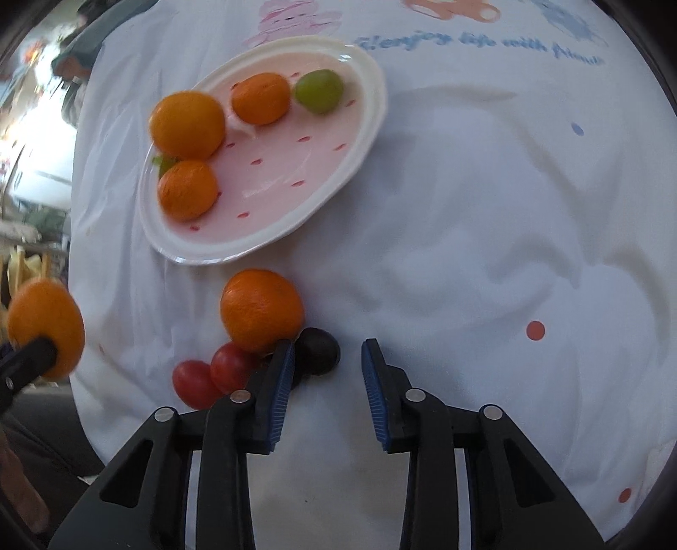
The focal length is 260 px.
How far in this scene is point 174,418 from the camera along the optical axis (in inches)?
2.45

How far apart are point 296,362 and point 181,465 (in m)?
0.07

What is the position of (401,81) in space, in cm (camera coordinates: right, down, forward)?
(4.8, -13.0, 12.8)

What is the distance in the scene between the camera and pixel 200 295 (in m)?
0.16

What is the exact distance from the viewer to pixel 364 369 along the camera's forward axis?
110mm

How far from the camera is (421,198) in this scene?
0.12 m

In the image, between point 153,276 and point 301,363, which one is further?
point 153,276

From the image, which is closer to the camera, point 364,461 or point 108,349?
point 364,461

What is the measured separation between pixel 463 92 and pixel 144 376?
0.985ft

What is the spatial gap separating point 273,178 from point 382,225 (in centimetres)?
7.9

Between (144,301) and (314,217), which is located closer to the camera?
(314,217)

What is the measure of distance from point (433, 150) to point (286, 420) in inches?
6.50

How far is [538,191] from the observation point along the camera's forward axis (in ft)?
0.32

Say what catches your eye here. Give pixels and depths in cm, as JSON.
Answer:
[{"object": "dark grape", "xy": [319, 349], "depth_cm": 11.7}, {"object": "loose mandarin", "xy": [262, 311], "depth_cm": 11.5}]

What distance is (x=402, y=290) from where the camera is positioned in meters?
0.12

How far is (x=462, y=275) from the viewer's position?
10.9cm

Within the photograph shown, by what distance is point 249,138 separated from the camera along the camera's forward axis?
0.17 meters

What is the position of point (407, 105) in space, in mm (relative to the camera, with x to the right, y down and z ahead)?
(48, -106, 125)
